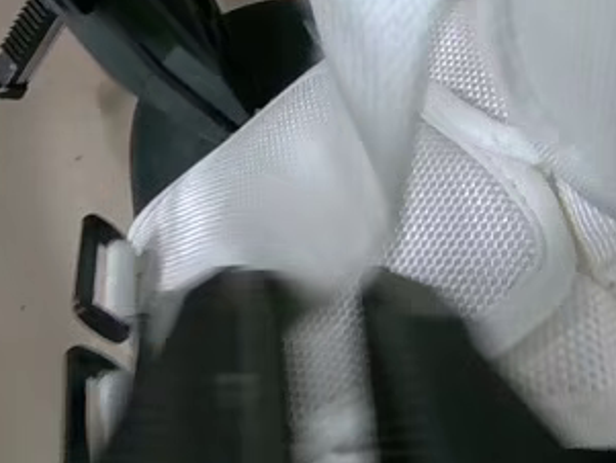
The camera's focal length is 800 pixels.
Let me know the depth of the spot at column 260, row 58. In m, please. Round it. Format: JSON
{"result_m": 0.19}
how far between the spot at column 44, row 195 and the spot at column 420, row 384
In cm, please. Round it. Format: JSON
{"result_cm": 21}
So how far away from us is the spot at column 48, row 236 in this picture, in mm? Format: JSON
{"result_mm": 247}
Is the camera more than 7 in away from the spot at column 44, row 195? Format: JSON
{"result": true}
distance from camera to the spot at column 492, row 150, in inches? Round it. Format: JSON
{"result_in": 4}
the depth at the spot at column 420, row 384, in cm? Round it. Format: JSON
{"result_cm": 7}
